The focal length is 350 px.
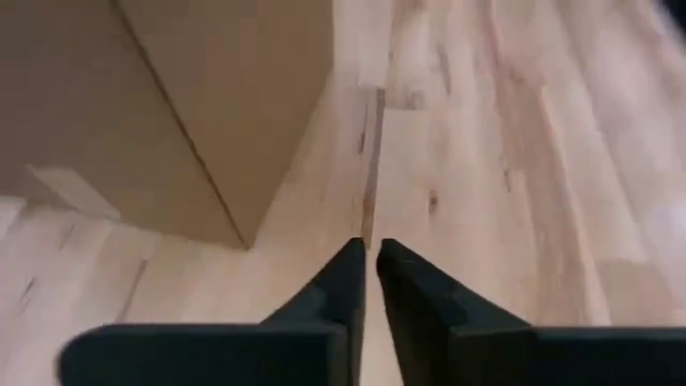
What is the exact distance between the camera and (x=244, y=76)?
187 millimetres

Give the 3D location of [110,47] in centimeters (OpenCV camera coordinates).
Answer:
(-7.7, -5.0, 11.3)

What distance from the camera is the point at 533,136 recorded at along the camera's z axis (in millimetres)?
340

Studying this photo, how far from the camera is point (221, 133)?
177 millimetres

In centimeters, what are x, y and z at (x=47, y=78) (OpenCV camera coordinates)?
(-11.6, -4.6, 13.4)

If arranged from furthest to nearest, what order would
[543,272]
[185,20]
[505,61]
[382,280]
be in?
1. [505,61]
2. [543,272]
3. [185,20]
4. [382,280]

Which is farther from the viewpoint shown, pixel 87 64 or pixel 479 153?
pixel 479 153

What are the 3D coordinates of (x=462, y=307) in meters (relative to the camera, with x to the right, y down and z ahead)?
(0.021, 0.020, 0.064)

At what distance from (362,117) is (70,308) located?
0.287 meters

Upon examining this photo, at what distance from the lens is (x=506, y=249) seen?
0.896 feet

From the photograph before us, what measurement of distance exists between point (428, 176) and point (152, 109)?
23.1 centimetres

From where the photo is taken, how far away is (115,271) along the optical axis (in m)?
0.260

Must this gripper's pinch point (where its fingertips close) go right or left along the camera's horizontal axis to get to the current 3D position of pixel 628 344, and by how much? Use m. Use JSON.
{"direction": "right", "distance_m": 0.018}

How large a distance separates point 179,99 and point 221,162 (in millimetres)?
51

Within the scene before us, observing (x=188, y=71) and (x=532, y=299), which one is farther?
(x=532, y=299)

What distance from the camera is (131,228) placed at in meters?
0.280

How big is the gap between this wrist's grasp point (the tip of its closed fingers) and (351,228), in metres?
0.173

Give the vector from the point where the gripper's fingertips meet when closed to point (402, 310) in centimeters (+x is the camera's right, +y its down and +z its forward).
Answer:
(0.3, 0.6, -3.2)

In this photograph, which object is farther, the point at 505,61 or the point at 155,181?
the point at 505,61

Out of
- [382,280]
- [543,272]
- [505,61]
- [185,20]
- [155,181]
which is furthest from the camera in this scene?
[505,61]

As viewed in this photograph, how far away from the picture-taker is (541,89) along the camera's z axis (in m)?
0.379

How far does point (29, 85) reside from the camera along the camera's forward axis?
0.140 meters

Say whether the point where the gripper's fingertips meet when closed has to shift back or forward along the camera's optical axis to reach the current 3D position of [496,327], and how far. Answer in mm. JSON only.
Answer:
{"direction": "back", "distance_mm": 53}

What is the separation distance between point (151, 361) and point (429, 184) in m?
0.289

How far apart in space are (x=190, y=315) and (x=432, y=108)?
0.950 ft

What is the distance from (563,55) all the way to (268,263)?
1.369ft

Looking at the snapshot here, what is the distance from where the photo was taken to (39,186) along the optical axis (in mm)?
244
